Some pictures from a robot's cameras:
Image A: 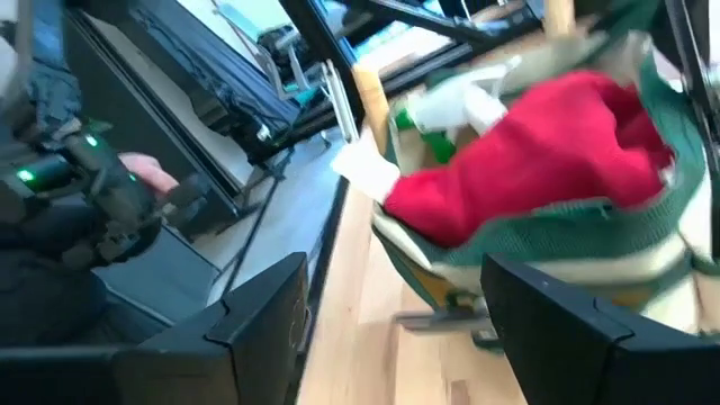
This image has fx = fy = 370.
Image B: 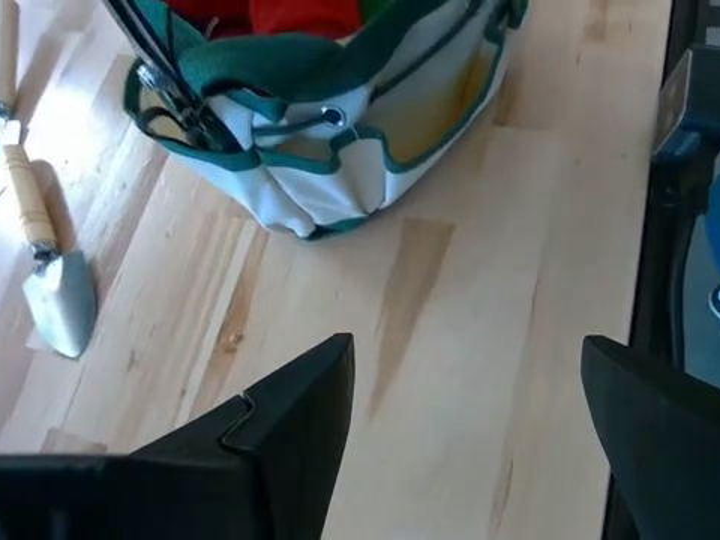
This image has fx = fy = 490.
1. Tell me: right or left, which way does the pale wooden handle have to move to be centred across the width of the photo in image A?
left
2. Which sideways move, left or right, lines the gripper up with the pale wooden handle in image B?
left
